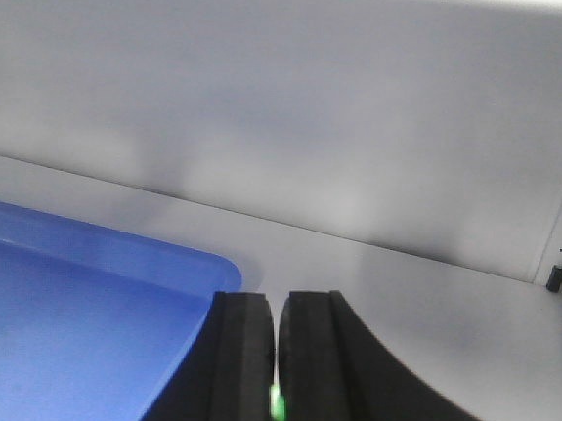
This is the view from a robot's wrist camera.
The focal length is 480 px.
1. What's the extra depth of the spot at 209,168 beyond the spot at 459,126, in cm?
10.6
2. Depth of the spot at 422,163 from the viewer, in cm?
46.6
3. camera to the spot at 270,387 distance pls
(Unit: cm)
8.3
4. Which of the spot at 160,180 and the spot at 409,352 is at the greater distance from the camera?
spot at 160,180
